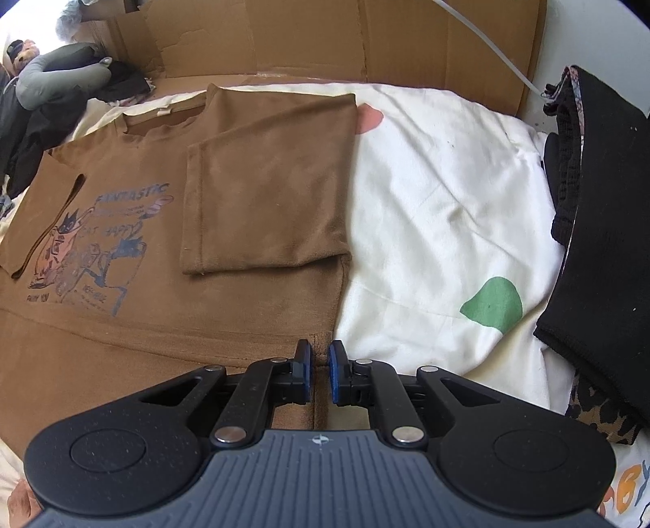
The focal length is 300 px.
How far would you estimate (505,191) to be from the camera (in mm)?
237

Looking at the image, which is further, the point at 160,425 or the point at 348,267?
the point at 348,267

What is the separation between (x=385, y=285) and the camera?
20.8cm

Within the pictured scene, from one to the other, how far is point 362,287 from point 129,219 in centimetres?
24.5

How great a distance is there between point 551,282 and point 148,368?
29.0 cm

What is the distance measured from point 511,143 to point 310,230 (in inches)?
9.88

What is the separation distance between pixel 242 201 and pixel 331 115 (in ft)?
0.480

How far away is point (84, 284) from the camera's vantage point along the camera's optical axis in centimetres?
23.1

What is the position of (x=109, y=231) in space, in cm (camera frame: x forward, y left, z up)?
(26.1, 22.8, 4.8)

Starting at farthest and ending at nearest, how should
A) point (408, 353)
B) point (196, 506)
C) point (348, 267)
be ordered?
point (348, 267)
point (408, 353)
point (196, 506)

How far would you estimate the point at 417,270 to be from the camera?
21.0 centimetres

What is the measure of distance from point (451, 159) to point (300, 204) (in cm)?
15.4

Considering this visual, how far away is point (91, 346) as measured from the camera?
181 millimetres

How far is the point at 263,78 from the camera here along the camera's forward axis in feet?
1.459

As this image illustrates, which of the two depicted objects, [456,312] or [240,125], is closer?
[456,312]

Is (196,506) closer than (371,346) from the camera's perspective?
Yes

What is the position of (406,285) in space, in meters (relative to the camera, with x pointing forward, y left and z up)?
(0.206, -0.058, -0.006)

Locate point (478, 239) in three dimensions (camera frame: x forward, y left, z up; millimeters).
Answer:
(213, -121, 29)

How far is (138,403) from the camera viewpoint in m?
0.060

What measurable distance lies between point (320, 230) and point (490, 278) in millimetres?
131

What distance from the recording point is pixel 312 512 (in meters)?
0.037

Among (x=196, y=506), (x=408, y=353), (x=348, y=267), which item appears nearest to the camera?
(x=196, y=506)

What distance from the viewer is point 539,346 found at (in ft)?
0.537
